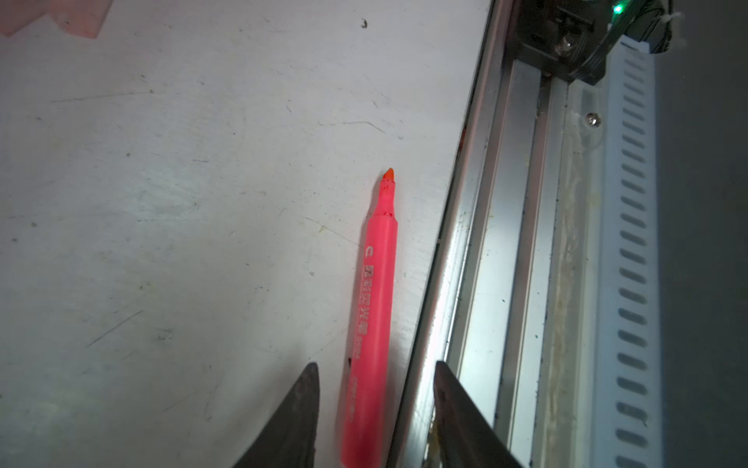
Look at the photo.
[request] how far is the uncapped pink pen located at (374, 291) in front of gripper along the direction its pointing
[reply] 0.026 meters.
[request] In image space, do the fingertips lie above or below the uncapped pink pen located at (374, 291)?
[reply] Below.
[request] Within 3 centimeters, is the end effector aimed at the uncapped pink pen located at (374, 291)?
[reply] Yes.
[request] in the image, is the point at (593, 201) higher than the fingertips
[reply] Yes.
